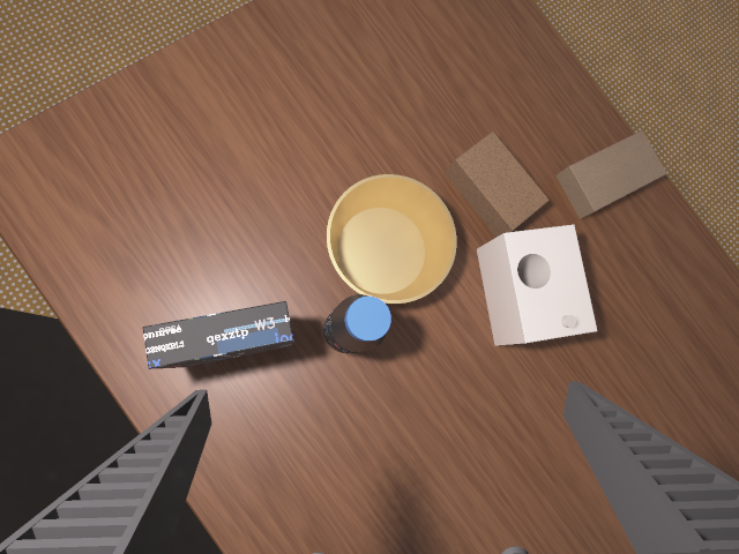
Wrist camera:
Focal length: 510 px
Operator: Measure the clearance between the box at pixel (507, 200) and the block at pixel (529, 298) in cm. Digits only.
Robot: 0.7
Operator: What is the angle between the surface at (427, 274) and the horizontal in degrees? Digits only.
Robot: 76
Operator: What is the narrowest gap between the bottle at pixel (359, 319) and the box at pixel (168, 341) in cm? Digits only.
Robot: 3.0
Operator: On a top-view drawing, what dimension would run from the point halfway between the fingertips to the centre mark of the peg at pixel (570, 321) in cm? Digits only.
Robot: 20.8
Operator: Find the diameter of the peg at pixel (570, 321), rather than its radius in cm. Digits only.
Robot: 1.0
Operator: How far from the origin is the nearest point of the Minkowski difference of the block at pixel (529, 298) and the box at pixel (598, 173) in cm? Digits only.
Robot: 5.2
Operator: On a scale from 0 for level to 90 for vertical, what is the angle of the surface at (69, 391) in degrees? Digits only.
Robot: 90
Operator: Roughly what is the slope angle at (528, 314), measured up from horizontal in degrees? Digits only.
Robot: 0
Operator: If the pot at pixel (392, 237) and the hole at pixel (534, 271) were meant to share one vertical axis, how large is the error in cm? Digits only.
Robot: 12.4
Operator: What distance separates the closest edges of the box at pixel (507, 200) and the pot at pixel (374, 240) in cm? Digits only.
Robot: 4.8
